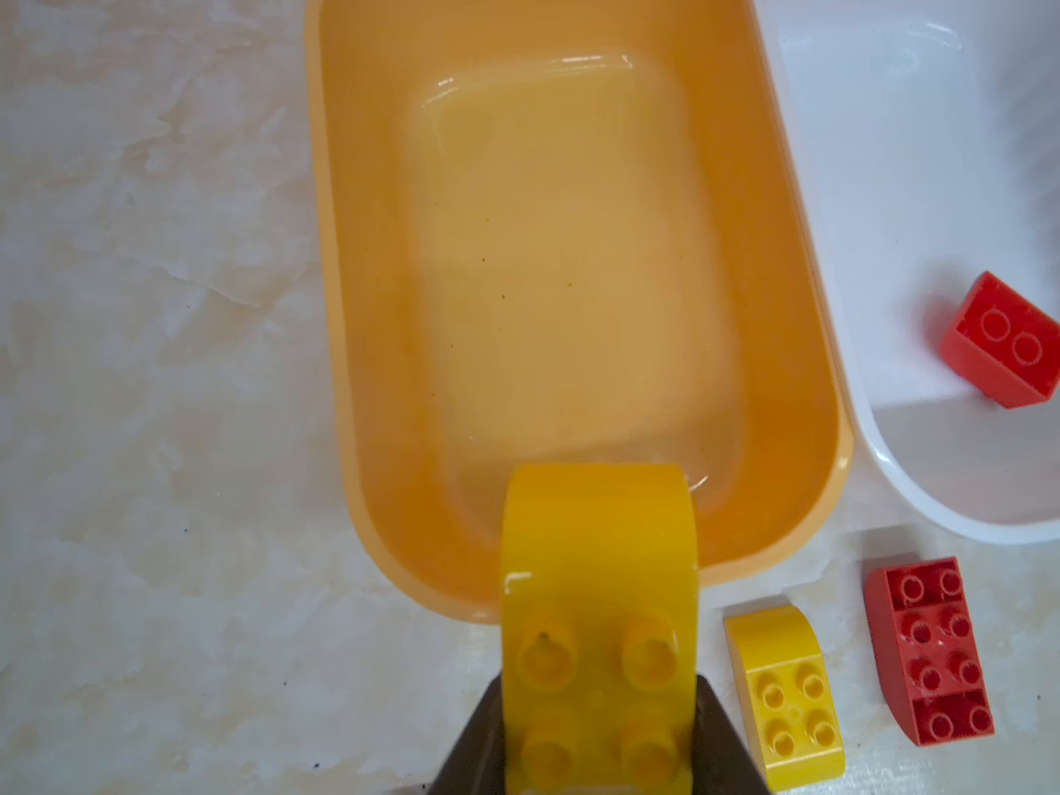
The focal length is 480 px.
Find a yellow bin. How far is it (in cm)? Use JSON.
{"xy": [574, 298], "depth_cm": 22.4}
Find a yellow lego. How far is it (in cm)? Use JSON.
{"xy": [776, 655], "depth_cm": 19.2}
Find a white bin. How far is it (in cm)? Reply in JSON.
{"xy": [1006, 136], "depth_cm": 23.9}
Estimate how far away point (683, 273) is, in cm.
22.7
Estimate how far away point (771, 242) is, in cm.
18.1
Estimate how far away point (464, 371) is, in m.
0.218
